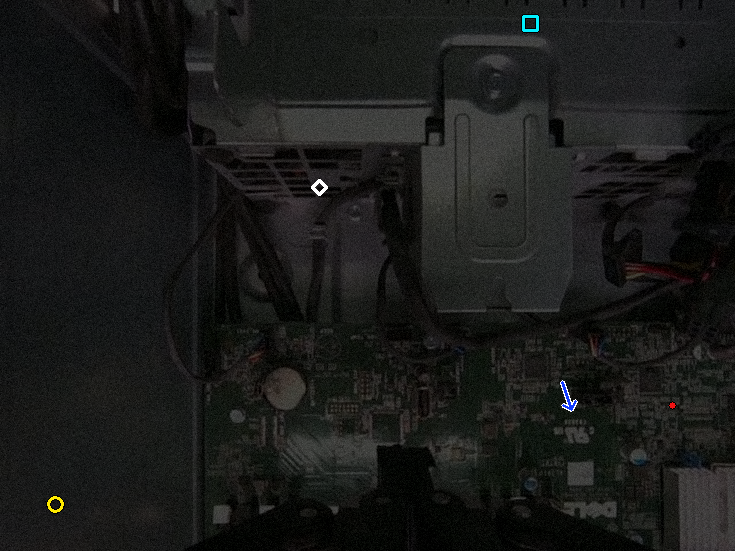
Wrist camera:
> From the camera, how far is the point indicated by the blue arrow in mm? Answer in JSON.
{"value_mm": 224}
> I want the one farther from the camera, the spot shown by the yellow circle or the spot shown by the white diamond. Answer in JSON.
{"value": "spot shown by the white diamond"}
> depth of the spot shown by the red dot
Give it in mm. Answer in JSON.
{"value_mm": 225}
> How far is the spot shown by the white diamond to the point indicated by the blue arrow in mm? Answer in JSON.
{"value_mm": 163}
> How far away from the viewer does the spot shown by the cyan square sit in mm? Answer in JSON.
{"value_mm": 143}
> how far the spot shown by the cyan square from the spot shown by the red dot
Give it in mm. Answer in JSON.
{"value_mm": 194}
